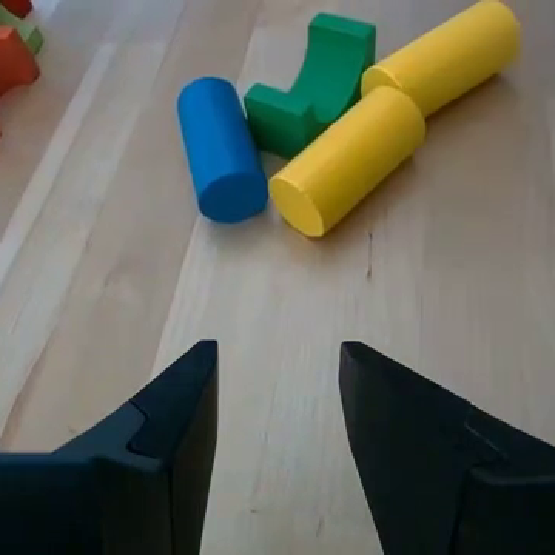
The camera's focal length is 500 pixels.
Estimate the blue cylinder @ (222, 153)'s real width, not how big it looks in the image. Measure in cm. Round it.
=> Maybe 3 cm.
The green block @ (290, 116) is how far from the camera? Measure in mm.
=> I'd estimate 202 mm.
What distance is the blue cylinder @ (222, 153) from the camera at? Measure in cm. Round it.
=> It's roughly 20 cm from the lens.
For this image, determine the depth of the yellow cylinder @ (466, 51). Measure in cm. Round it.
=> It's roughly 20 cm from the lens.
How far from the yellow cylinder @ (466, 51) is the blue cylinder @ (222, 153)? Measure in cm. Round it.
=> About 11 cm apart.
